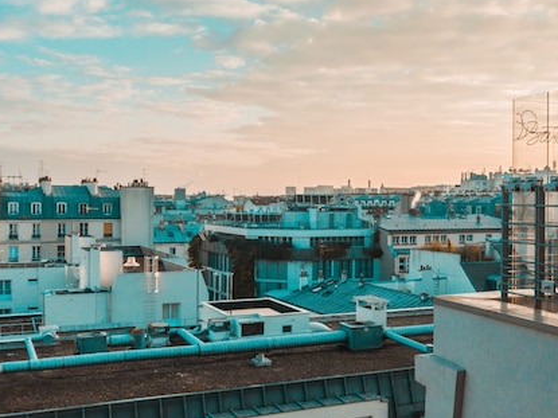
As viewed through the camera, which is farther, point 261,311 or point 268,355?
point 261,311

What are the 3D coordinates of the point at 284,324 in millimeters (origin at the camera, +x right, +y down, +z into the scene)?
(140, 3042, 17190)

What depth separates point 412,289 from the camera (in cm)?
3254

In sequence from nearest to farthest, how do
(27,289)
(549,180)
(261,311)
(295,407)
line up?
(549,180) → (295,407) → (261,311) → (27,289)

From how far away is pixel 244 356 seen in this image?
11237 mm

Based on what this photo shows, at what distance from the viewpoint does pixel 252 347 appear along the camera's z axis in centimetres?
1154

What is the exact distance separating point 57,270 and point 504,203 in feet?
104

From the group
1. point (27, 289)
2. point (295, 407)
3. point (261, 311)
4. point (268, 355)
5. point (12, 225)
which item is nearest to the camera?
point (295, 407)

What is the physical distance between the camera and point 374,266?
170 feet

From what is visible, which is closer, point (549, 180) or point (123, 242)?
point (549, 180)

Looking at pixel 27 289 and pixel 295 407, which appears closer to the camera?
pixel 295 407

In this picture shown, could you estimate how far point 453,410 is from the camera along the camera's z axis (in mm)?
4161

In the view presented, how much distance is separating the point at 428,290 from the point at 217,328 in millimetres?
19237

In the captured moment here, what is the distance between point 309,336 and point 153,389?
3.84m

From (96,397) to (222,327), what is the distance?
622 cm

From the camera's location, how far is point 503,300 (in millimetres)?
4330

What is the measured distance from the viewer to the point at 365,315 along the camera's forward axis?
553 inches

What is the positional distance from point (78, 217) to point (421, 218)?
27.1 metres

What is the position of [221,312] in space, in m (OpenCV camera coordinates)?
(-1.75, 3.14, 19.82)

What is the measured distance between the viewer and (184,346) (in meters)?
12.0

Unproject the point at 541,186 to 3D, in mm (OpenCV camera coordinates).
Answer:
(1668, -144, 4192)

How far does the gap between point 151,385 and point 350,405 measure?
2.83 m

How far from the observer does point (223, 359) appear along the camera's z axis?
10983 mm
